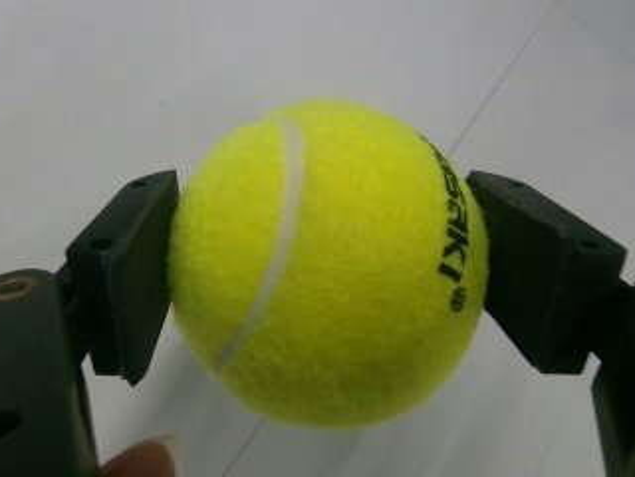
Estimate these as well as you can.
range to the spot at (98, 223) (centimeters): 8
the ball at pixel (330, 265) or the spot at (501, 402) in front: ball at pixel (330, 265)
the spot at (425, 80) vs the spot at (264, 386) nearer: spot at (264, 386)
the spot at (594, 48) distance to camera (centimeters): 21
the spot at (338, 136) distance from viewpoint (centimeters): 6
distance camera to the spot at (145, 348) (centimeters): 8
